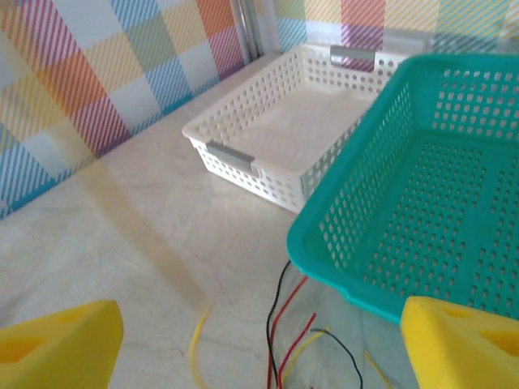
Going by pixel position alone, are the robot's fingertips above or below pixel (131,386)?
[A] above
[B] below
A

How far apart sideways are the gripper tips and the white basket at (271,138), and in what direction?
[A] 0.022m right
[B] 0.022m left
A

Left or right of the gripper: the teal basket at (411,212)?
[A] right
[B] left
A

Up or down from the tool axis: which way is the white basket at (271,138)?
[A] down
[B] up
A

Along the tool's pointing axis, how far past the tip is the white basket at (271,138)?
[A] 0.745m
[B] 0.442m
B

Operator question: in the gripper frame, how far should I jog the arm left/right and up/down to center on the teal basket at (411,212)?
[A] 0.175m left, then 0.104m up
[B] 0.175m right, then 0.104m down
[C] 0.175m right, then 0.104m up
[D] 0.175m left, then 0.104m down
B

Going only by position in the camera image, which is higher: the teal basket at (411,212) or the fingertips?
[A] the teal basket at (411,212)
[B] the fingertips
A

